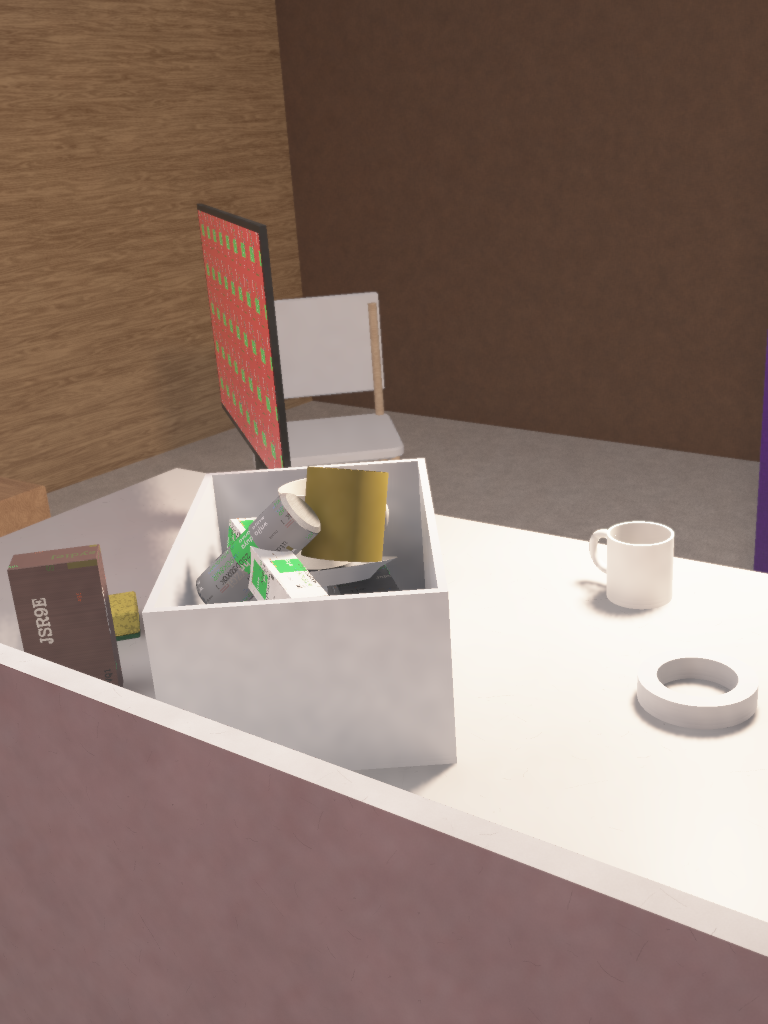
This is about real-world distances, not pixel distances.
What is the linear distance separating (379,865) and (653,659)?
0.55 m

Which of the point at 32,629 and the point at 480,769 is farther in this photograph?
the point at 32,629

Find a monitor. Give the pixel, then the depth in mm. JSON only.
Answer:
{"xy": [245, 332], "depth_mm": 1358}

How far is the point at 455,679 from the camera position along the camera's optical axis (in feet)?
3.55

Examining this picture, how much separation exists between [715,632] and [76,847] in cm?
70.6

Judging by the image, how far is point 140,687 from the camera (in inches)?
43.76

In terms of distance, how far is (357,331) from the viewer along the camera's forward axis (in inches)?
129.42

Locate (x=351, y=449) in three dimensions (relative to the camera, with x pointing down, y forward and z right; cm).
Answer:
(-18.2, 303.5, -9.4)

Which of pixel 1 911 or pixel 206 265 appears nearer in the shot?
pixel 1 911

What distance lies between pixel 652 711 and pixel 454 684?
0.657 ft

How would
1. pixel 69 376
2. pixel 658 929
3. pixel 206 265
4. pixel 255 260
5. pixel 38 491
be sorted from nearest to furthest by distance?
pixel 658 929 < pixel 255 260 < pixel 206 265 < pixel 38 491 < pixel 69 376

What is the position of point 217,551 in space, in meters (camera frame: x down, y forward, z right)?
(0.047, 1.235, -0.197)

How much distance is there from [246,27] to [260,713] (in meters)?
4.55

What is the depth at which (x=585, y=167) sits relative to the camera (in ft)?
13.67

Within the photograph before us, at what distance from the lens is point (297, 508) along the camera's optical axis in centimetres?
101.0

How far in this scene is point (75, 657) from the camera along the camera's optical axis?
1.06 meters

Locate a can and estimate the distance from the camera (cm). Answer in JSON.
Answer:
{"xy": [263, 533], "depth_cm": 100.5}

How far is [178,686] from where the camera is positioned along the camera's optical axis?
0.91 m

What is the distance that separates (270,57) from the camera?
4900 millimetres
